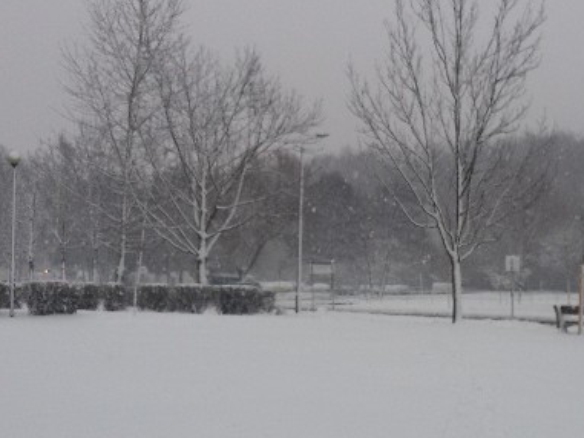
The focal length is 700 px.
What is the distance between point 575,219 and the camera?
69486 mm

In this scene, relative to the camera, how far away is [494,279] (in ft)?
215

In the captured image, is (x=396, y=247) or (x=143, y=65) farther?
(x=396, y=247)

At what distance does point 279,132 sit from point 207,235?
242 inches

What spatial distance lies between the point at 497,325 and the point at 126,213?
18341mm

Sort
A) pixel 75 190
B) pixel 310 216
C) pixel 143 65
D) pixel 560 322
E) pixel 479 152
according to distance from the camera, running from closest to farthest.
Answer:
pixel 560 322, pixel 479 152, pixel 143 65, pixel 75 190, pixel 310 216

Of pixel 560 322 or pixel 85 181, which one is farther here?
pixel 85 181

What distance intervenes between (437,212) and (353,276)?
5043 cm

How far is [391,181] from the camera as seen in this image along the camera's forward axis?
5662 cm

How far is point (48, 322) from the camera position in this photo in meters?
20.9

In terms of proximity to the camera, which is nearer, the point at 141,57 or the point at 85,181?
the point at 141,57

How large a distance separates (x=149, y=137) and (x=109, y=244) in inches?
220

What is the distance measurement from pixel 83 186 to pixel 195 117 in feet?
41.9

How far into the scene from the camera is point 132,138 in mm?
34215

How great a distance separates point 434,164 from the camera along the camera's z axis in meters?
28.6

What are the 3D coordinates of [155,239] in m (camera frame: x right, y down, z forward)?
(-8.39, 1.35, 46.22)

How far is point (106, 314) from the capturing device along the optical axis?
957 inches

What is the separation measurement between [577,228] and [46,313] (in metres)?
55.9

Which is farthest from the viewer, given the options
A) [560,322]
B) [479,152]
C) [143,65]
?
[143,65]

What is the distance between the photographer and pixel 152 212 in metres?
36.5

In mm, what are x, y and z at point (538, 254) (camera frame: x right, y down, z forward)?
(25361, 3649, 69393)

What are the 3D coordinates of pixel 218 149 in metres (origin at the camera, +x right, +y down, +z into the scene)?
(-3.33, -3.25, 34.23)

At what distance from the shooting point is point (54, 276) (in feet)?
209
